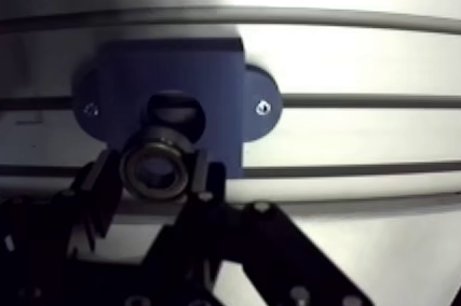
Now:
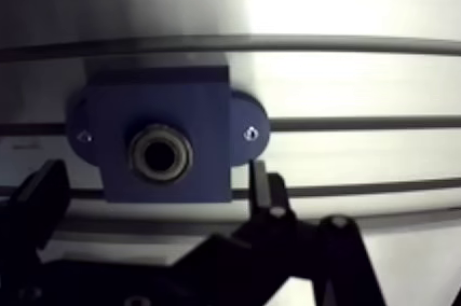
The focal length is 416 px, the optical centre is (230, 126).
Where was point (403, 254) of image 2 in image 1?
[410, 238]
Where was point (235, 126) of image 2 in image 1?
[248, 100]
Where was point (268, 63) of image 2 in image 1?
[280, 36]
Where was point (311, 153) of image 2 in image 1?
[321, 131]
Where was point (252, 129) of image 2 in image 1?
[264, 104]
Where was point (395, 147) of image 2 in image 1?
[404, 126]
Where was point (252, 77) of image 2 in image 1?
[264, 50]
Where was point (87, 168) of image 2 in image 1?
[94, 144]
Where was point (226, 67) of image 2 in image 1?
[239, 39]
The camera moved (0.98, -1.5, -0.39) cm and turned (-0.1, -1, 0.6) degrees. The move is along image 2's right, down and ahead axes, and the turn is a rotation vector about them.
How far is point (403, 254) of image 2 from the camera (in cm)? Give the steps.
In image 1: (410, 238)
Lens distortion: too large to triangulate
Estimated depth ≈ 28.0 cm
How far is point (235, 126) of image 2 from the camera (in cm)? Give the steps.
In image 1: (248, 100)
Lens distortion: small
With the camera's turn undone = (248, 100) rotated by (0.1, 1, -0.6) degrees = (255, 99)
Parallax in y = 99 − 126 = -27 px
Pixels from centre = 99 − 126 = -27 px
Depth = (focal length × move down − pixels from centre × move ahead) / parallax = (416 × (-1.5) − (-27) × (-0.39)) / (-27) = (-624 − 10.53) / (-27) = -634.53 / (-27) = 23.5 cm
